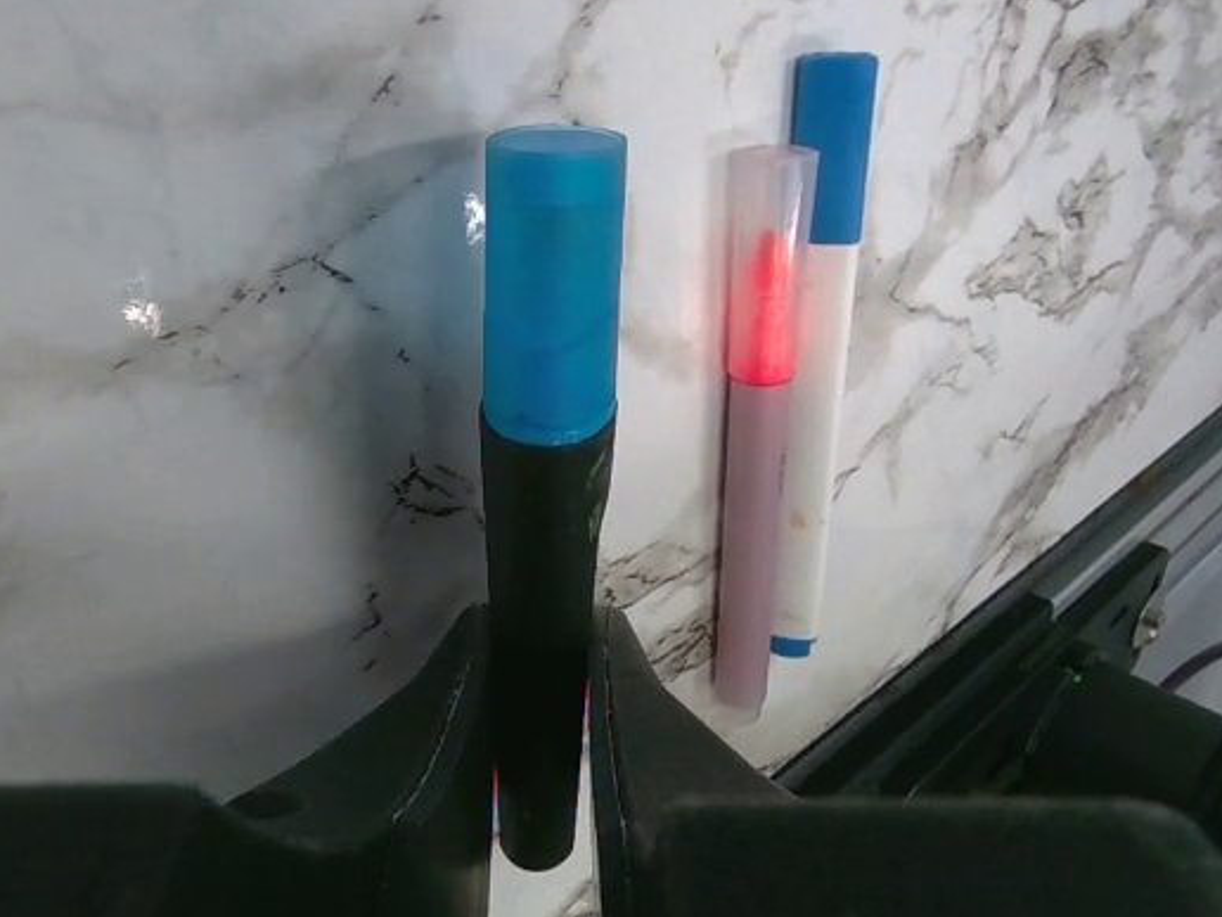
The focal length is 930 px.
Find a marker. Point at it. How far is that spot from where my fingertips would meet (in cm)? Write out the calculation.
Where the fingertips would meet: pixel (546, 633), depth ~ 14.9 cm
Marker: pixel (834, 84), depth ~ 15.1 cm
Ahead = object depth - fingertip depth = 15.1 - 14.9 = 0.2 cm
Right of the fingertips ~ 4.7 cm
Down from the fingertips ~ -8.9 cm
Total distance = sqrt(ahead**2 + right**2 + down**2) = sqrt(0.2**2 + 4.7**2 + (-8.9)**2) = 10.1 cm
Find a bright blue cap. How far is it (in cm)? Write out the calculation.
Position in the image: (557, 178)
Opposite edges: (553, 444), (556, 127)
Apparent size = sqrt((556 - 553)**2 + (444 - 127)**2) = 317 px
Physical size ~ 3.4 cm
Depth = focal length * physical size / apparent size = 930 * 3.4 / 317 = 10.0 cm
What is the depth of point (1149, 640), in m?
0.43
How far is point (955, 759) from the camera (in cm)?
30.3
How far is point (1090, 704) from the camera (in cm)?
33.2
